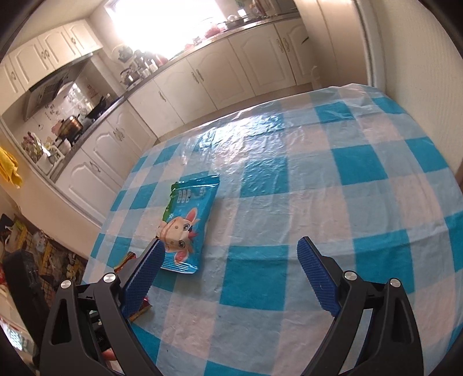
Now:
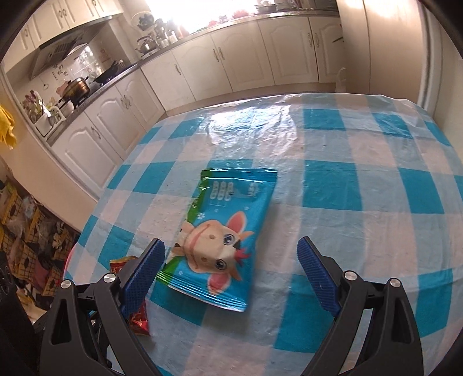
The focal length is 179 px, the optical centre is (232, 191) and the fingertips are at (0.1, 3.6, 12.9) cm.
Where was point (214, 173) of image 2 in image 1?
[179, 185]
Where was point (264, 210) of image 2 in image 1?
[208, 204]
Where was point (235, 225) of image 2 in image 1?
[190, 217]
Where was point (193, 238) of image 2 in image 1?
[165, 230]
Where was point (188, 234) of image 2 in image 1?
[163, 228]
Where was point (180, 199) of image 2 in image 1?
[161, 208]
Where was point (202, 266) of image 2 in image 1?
[171, 248]
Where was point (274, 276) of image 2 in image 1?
[217, 248]
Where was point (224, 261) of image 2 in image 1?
[183, 241]
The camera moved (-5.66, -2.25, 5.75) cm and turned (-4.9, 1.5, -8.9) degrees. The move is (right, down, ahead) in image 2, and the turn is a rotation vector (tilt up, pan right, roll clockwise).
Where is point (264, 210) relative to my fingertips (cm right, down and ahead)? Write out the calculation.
In image 1: (208, 204)
Lens distortion: small
Corrected for the turn = (208, 204) rotated by (4.9, -1.5, 8.9) degrees = (203, 185)
Shift in x = 203 - 264 = -61 px
Pixels from centre = 203 - 232 = -29 px
Depth = (focal length · move right - pixels from centre · move ahead) / shift = (179 · (-5.66) - (-29) · 5.75) / (-61) = (-1013.14 - (-166.75)) / (-61) = -846.39 / (-61) = 13.9 cm
Right of the camera = (x - centre x) · depth / focal length = (264 - 232) · 13.9 / 179 = 2.5 cm
Down from the camera = (y - centre y) · depth / focal length = (210 - 191) · 13.9 / 179 = 1.5 cm
From the fingertips = (right, down, depth) - fingertips = (2.5, 1.5, 13.9) - (0.1, 3.6, 12.9) = (2.4, -2.1, 1.0) cm
If I closed now, would that point be between the fingertips? no
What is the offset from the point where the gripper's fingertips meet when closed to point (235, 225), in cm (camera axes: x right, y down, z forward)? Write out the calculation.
In image 1: (190, 217)
Lens distortion: small
Corrected for the turn = (190, 217) rotated by (4.9, -1.5, 8.9) degrees = (183, 195)
Shift in x = 183 - 235 = -52 px
Pixels from centre = 183 - 232 = -49 px
Depth = (focal length · move right - pixels from centre · move ahead) / shift = (179 · (-5.66) - (-49) · 5.75) / (-52) = (-1013.14 - (-281.75)) / (-52) = -731.39 / (-52) = 14.1 cm
Right of the camera = (x - centre x) · depth / focal length = (235 - 232) · 14.1 / 179 = 0.2 cm
Down from the camera = (y - centre y) · depth / focal length = (225 - 191) · 14.1 / 179 = 2.7 cm
From the fingertips = (right, down, depth) - fingertips = (0.2, 2.7, 14.1) - (0.1, 3.6, 12.9) = (0.1, -0.9, 1.2) cm
If I closed now, would that point be between the fingertips? maybe
